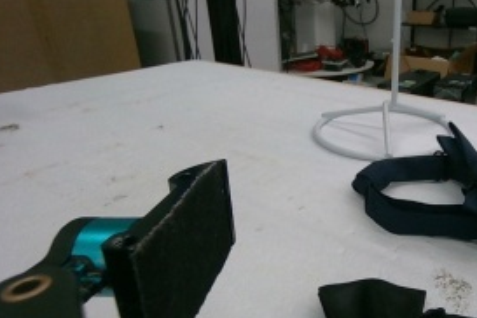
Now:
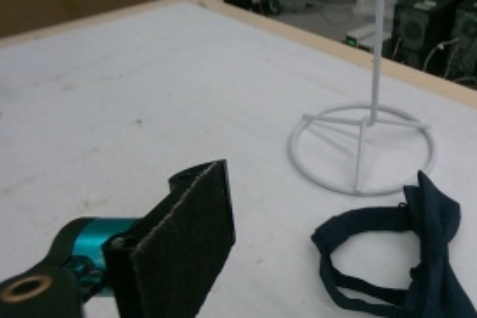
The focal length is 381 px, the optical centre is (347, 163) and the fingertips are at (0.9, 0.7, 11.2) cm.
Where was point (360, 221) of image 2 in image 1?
[399, 168]
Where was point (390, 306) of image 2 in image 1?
[450, 216]
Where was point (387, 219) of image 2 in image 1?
[424, 167]
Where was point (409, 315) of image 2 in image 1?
[473, 218]
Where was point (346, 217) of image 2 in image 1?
[386, 163]
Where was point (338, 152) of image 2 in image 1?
[362, 137]
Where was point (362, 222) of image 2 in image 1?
[401, 170]
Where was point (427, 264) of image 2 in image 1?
out of view
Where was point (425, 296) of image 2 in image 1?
out of view
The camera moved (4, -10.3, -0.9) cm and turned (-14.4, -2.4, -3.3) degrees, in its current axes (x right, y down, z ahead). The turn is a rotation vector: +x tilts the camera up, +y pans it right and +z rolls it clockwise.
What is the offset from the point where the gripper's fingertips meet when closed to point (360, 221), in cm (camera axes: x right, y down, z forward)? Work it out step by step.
Match in image 1: (399, 168)
Lens distortion: small
With the camera's turn undone = (399, 168) rotated by (14.4, 2.4, 3.3) degrees = (420, 74)
Parallax in y = 74 - 221 = -147 px
Pixels from centre = 74 - 163 = -89 px
Depth = (focal length × move down - pixels from centre × move ahead) / parallax = (381 × (-10.3) - (-89) × (-0.9)) / (-147) = (-3924.3 - 80.1) / (-147) = -4004.4 / (-147) = 27.2 cm
Right of the camera = (x - centre x) × depth / focal length = (360 - 347) × 27.2 / 381 = 0.9 cm
Down from the camera = (y - centre y) × depth / focal length = (221 - 163) × 27.2 / 381 = 4.1 cm
From the fingertips = (right, down, depth) - fingertips = (0.9, 4.1, 27.2) - (0.9, 0.7, 11.2) = (0.0, 3.4, 16.0) cm
If I closed now, would that point be between the fingertips? no
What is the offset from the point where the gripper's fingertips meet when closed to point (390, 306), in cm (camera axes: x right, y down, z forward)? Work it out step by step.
Match in image 1: (450, 216)
Lens distortion: small
With the camera's turn undone = (450, 216) rotated by (14.4, 2.4, 3.3) degrees = (466, 126)
Parallax in y = 126 - 306 = -180 px
Pixels from centre = 126 - 163 = -37 px
Depth = (focal length × move down - pixels from centre × move ahead) / parallax = (381 × (-10.3) - (-37) × (-0.9)) / (-180) = (-3924.3 - 33.3) / (-180) = -3957.6 / (-180) = 22.0 cm
Right of the camera = (x - centre x) × depth / focal length = (390 - 347) × 22.0 / 381 = 2.5 cm
Down from the camera = (y - centre y) × depth / focal length = (306 - 163) × 22.0 / 381 = 8.3 cm
From the fingertips = (right, down, depth) - fingertips = (2.5, 8.3, 22.0) - (0.9, 0.7, 11.2) = (1.6, 7.6, 10.8) cm
If I closed now, would that point be between the fingertips? no
